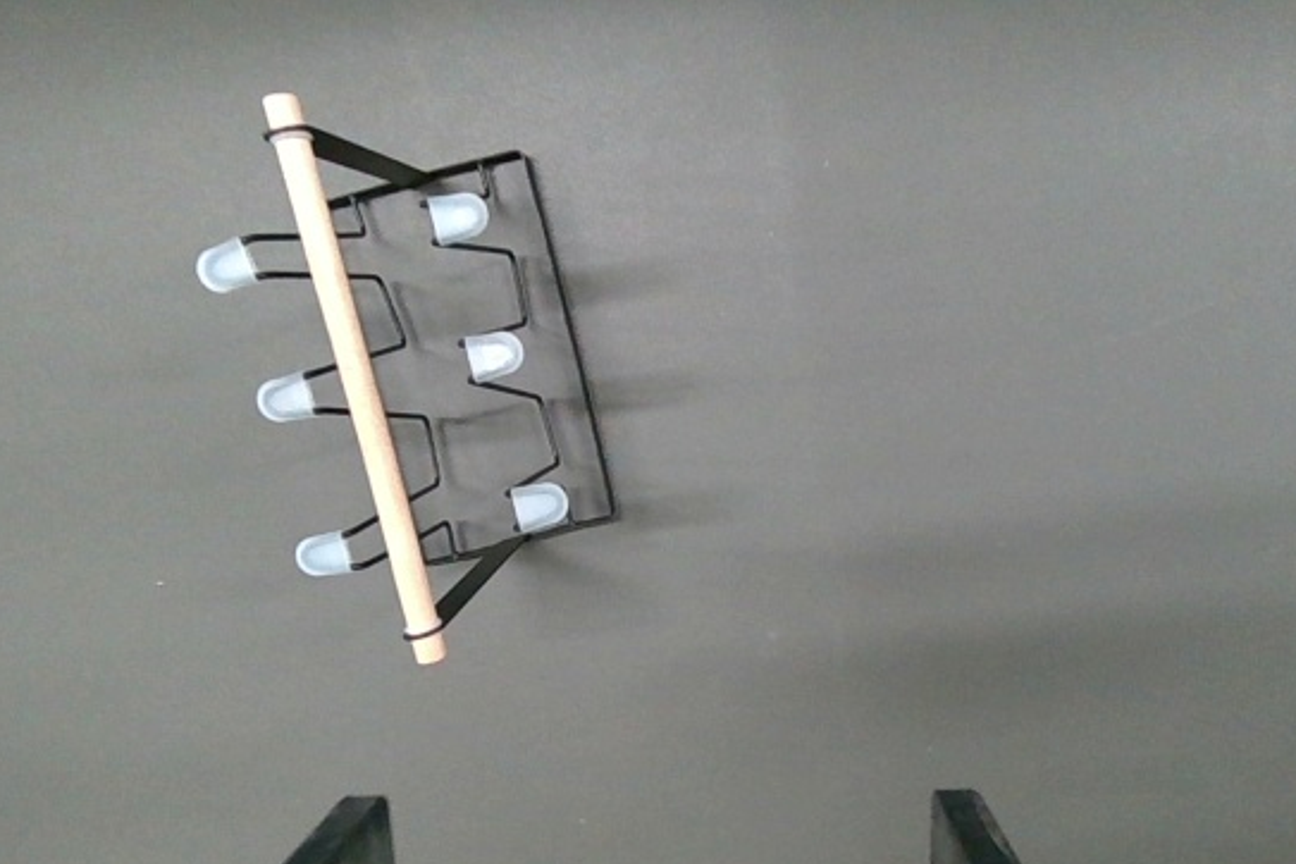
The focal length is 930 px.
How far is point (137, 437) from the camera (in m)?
0.578
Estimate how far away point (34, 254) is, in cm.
55.8
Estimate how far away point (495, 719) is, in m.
0.611
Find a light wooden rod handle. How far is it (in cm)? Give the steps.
Pixel: (282, 110)
Opposite edges: (278, 95), (434, 661)
Span in the image = √((434 - 278)² + (661 - 95)²) = 587 px
Actual span ≈ 24.7 cm
Distance from the camera = focal length · actual span / span in the image = 930 · 24.7 / 587 = 39.1 cm
